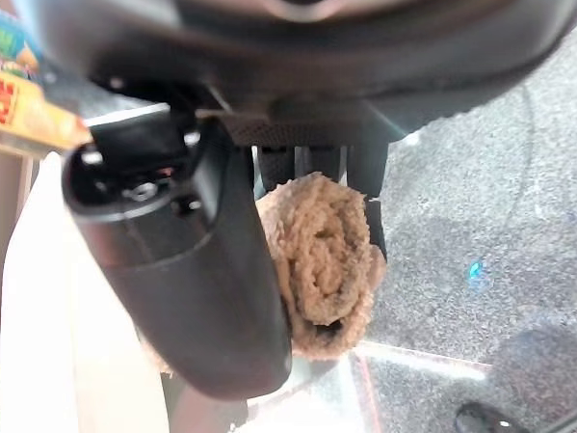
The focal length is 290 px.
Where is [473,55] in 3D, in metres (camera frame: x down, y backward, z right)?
(-0.026, -0.048, 0.030)

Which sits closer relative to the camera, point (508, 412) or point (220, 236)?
point (220, 236)

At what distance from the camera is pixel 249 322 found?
75mm

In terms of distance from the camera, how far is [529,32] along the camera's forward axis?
0.05 metres

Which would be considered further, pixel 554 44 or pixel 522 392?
pixel 522 392

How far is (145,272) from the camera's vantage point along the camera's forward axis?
0.197 ft

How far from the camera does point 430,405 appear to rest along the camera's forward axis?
0.45 m

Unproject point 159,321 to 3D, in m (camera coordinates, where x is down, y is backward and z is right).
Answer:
(0.025, -0.068, -0.030)

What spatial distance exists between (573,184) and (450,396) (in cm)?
34.7

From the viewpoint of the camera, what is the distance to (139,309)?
0.07 m

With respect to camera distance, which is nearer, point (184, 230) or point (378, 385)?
point (184, 230)

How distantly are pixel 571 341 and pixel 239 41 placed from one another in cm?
51.0

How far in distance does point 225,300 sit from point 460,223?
0.48 m

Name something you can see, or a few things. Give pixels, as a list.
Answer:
- rolled tan cloth (318, 264)

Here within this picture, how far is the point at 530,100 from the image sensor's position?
43.7 cm

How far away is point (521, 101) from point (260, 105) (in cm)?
54.7

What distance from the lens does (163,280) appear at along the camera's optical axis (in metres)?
0.06

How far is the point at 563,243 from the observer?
375 mm
